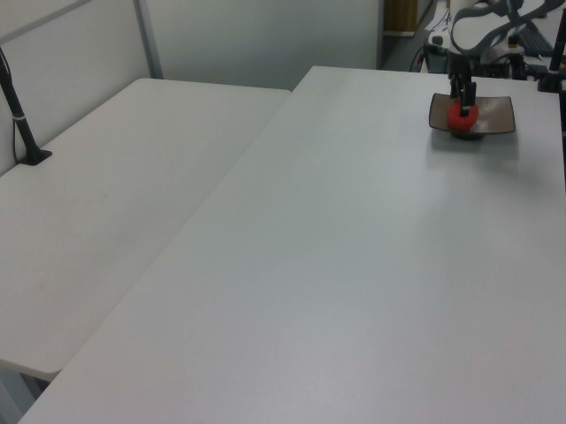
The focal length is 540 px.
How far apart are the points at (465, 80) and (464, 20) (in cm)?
23.2
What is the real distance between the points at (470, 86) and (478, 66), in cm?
5.6
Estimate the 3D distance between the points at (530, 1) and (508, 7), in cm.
4.3
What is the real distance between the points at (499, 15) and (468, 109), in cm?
32.8
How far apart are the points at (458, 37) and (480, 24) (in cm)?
5.7
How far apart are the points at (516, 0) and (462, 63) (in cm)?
27.6
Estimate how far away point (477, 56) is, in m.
1.30
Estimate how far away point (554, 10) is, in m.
1.01
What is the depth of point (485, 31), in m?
1.11
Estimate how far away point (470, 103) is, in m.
1.34
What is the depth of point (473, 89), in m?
1.32
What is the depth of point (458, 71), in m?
1.32
